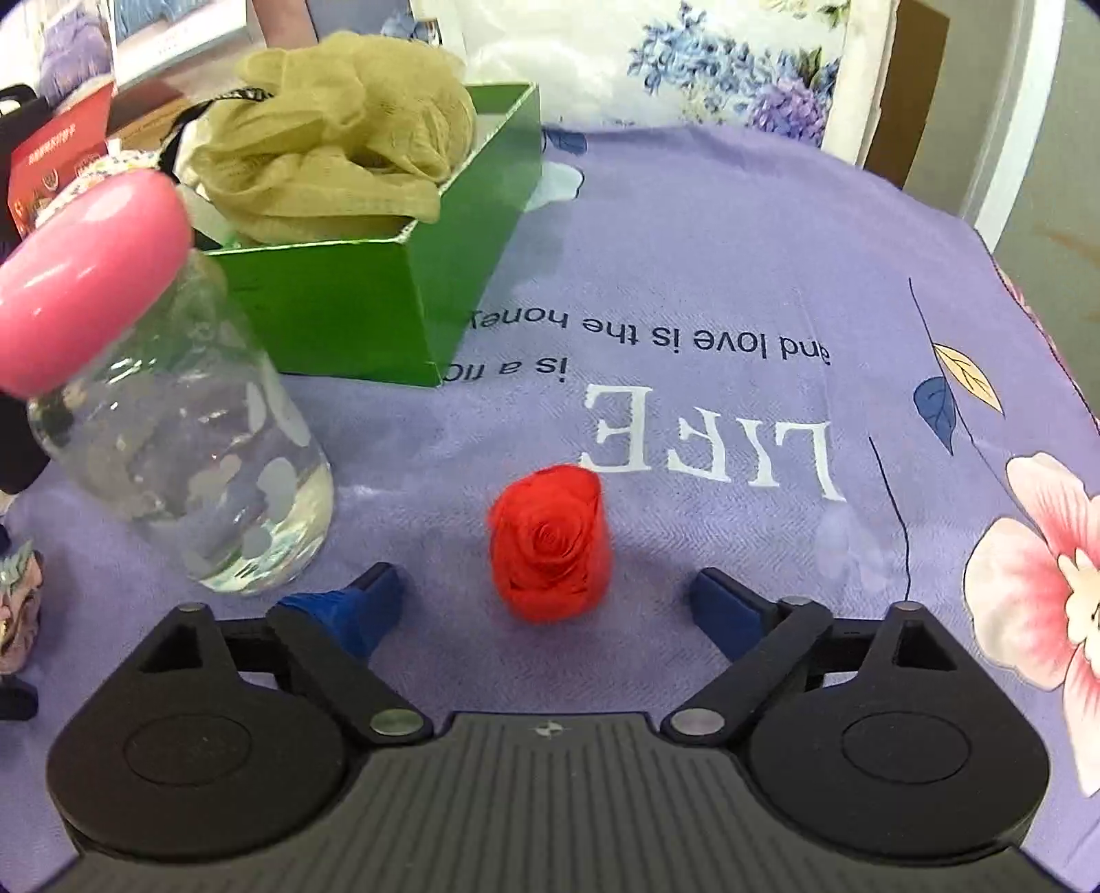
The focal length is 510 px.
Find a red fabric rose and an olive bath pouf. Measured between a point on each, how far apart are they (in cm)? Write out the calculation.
Red fabric rose: at (550, 543), depth ≈ 12.6 cm
Olive bath pouf: at (329, 158), depth ≈ 13.1 cm
Difference across the image ≈ 13.4 cm
Depth difference = 13.1 - 12.6 = 0.5 cm
Total distance = √(difference across the image² + depth difference²) = √(13.4² + 0.5²) = 13.4 cm
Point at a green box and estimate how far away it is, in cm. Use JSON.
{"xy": [343, 301], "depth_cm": 16.5}
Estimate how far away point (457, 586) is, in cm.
14.5
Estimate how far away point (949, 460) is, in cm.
17.0
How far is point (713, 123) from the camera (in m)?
0.32
